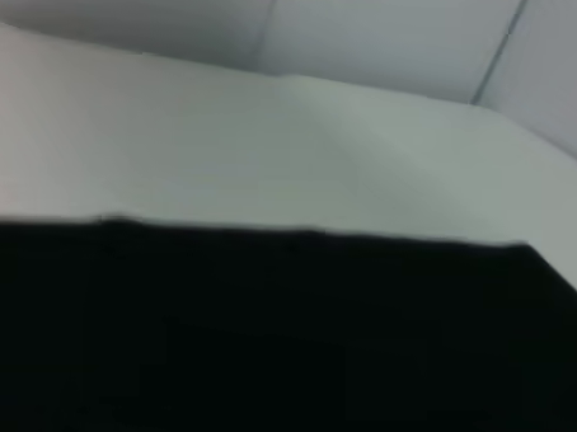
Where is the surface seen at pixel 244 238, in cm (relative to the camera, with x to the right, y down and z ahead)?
(-3.2, 1.6, 56.0)

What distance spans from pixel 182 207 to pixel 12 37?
33.6 centimetres

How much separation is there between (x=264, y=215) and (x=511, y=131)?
2.088 ft

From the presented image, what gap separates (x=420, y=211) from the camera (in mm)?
737

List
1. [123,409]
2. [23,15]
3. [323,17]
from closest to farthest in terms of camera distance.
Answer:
[123,409]
[23,15]
[323,17]

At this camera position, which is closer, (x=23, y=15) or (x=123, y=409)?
(x=123, y=409)

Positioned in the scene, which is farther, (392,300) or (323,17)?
(323,17)

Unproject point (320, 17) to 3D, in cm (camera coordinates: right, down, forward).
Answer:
(4.2, -25.9, 102.4)

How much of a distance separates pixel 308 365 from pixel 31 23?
58.1 centimetres

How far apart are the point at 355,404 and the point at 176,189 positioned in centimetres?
24.3

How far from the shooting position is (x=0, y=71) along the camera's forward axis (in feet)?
2.271

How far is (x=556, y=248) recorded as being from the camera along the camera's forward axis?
30.57 inches

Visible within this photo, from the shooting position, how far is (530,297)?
25.12 inches

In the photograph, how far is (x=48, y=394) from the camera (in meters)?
0.357

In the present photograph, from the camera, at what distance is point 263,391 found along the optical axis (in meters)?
0.414

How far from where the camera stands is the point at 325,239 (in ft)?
1.988

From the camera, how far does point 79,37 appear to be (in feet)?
2.904

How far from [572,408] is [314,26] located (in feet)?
2.148

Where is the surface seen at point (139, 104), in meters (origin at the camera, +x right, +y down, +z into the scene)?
(-0.142, -0.106, 0.736)

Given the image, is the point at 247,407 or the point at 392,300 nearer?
the point at 247,407

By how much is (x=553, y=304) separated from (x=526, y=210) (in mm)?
225

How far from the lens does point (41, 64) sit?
743 millimetres

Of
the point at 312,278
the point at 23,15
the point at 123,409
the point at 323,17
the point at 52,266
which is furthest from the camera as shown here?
the point at 323,17
